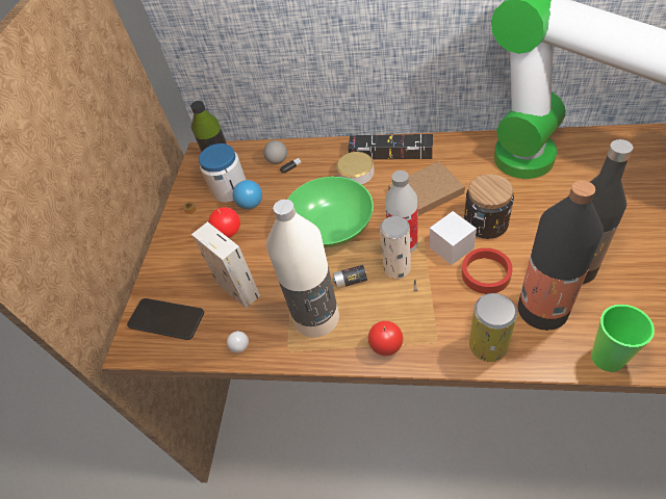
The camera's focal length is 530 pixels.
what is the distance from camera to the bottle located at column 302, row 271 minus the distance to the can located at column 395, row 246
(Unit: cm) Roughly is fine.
-13

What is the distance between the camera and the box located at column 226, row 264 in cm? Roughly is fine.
94

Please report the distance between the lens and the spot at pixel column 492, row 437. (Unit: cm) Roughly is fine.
158

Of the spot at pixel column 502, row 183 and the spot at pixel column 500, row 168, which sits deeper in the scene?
spot at pixel column 500, row 168

